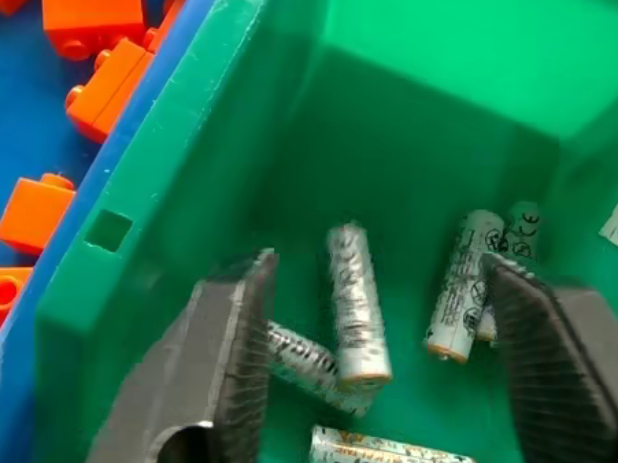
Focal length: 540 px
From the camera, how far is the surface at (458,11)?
17.6 centimeters.
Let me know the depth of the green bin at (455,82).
20.5 centimeters.
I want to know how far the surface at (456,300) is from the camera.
17.3 centimeters.
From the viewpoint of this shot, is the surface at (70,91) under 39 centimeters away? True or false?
True.
